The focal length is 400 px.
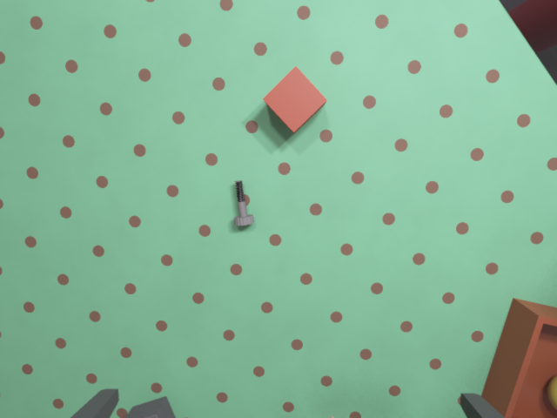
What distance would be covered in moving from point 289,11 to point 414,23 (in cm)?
11.5

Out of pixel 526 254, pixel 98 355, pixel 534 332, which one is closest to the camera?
pixel 534 332

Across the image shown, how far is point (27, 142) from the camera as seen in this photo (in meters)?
0.40

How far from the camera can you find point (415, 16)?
36.4cm

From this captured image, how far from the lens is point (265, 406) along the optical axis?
16.95 inches

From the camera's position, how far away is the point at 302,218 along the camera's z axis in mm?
397

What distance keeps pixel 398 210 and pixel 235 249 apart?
0.17m

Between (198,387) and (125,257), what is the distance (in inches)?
6.36

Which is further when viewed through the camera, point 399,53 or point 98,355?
point 98,355

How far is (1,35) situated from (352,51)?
338 mm

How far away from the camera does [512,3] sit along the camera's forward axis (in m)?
0.83

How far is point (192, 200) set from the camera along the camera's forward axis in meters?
0.40

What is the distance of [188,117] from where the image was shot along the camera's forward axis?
388 millimetres

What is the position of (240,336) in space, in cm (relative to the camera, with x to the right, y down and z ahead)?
(-4.0, 13.4, 42.0)

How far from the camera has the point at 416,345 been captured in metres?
0.41

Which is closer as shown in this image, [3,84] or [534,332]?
[534,332]

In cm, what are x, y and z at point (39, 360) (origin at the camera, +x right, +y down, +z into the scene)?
(-26.1, 16.6, 43.6)
